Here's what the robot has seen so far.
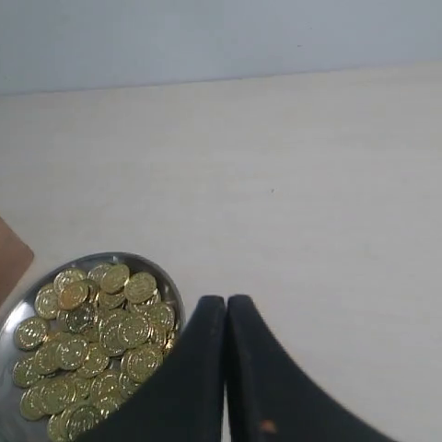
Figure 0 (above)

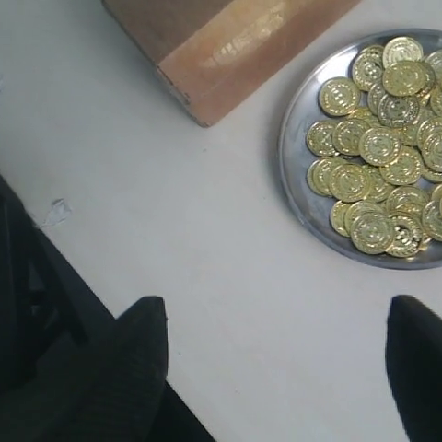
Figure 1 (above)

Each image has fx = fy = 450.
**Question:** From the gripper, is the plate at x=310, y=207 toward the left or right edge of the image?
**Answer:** right

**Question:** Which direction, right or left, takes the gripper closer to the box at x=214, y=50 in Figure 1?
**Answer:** left

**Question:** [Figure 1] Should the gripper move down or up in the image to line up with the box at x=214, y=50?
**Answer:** up

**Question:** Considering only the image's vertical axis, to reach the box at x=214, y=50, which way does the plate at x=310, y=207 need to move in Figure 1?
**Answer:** up

